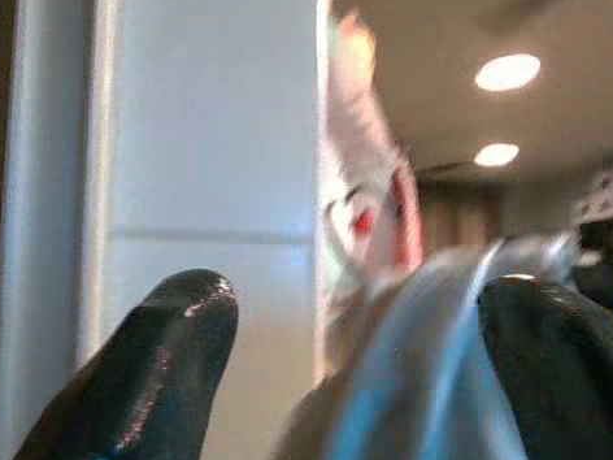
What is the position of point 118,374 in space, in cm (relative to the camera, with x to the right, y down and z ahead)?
(-2.3, 1.8, 6.5)

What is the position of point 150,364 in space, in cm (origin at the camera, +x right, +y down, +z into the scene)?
(-2.0, 1.7, 6.7)

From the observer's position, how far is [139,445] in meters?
0.061

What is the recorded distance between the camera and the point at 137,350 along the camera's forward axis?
69 millimetres

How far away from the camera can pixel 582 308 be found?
0.250 feet

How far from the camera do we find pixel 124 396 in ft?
0.203

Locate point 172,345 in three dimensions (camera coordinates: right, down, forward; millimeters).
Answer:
(-18, 16, 71)

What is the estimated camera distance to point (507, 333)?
9.1cm

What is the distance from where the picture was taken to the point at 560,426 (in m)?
0.074

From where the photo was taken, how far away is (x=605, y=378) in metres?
0.065

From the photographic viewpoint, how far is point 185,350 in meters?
0.074

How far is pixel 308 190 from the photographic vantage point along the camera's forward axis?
393 mm
